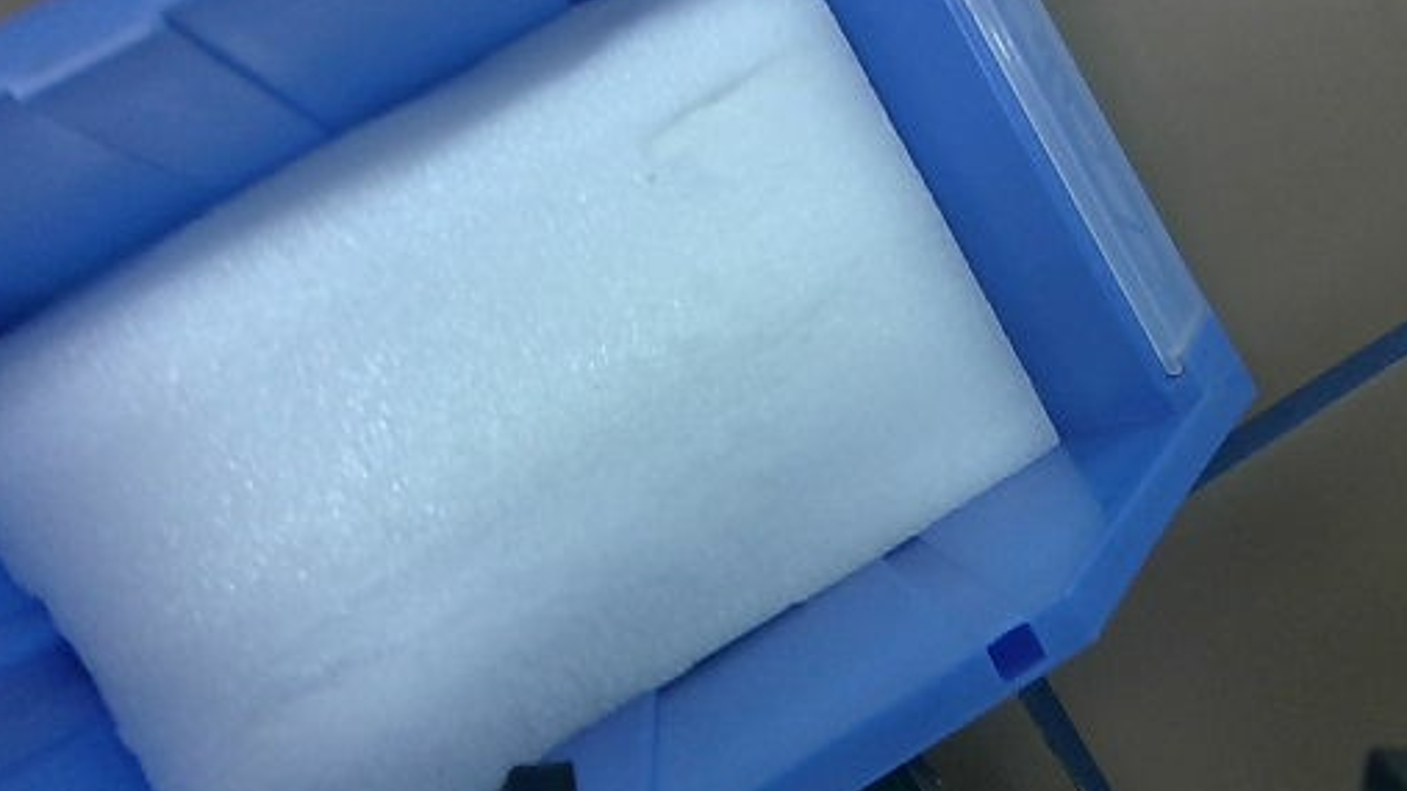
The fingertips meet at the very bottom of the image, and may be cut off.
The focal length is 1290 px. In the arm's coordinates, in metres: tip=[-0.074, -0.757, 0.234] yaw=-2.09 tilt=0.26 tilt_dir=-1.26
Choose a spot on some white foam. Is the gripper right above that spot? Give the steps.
White foam: at (609, 348)
Where the gripper would land: (786, 590)
Gap right in the image ≈ -0.048 m
Gap up in the image ≈ 0.068 m
Image right, in the arm's axes = (cos(yaw), sin(yaw)) = (cos(-2.09), sin(-2.09)) = (-0.496, -0.868)
Image up, in the arm's axes = (-sin(yaw), cos(yaw)) = (0.868, -0.496)
Move = gap right * image right + gap up * image up = -0.048 * (-0.496, -0.868) + 0.068 * (0.868, -0.496) = (0.083, 0.008) m
Goal = tip + move = (-0.074, -0.757) + (0.083, 0.008) = (0.009, -0.749) m
Length of the move = sqrt(0.083^2 + 0.008^2) = 0.083 m
Lined up (within 0.02 m)? 0.083 >= 0.02, so no
